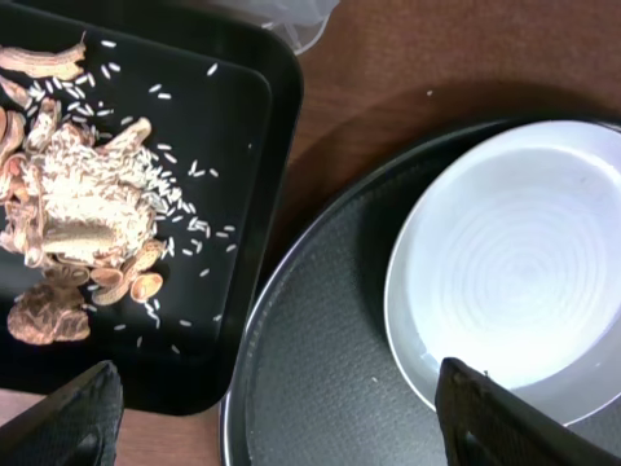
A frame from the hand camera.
**which way to nudge the arm for the pale grey plate seen at (541, 246), left or right**
Going by the photo, right.

**How much reach is still needed along the approach axis to get level with the pale grey plate seen at (541, 246)? No need to be exact.**
16 cm.

